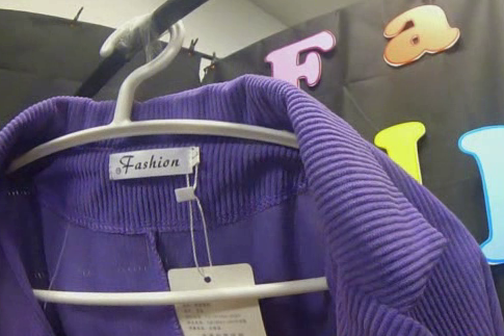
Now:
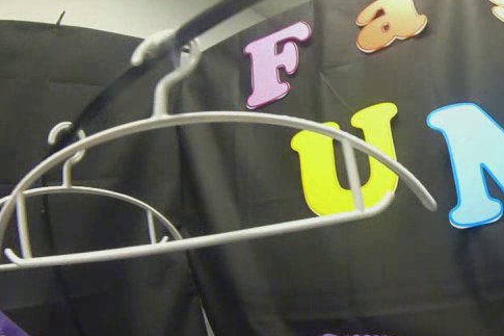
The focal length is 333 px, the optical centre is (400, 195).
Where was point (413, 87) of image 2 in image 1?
[443, 106]
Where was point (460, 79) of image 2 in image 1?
[495, 99]
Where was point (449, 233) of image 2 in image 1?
[479, 268]
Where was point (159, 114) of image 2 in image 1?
[119, 119]
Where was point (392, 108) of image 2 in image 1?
[420, 128]
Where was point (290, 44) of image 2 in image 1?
[313, 54]
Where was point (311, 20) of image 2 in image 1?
[336, 30]
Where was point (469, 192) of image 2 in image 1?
[501, 225]
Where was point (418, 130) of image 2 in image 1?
[448, 154]
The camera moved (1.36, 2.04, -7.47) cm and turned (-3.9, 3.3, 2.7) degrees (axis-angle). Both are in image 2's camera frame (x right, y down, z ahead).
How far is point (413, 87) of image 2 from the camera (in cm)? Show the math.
Same point in image 1: (443, 106)
Lens distortion: too large to triangulate
Depth by eye ≈ 83.5 cm
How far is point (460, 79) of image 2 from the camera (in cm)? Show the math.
Same point in image 1: (495, 99)
Lens distortion: too large to triangulate
Depth by eye ≈ 79.0 cm
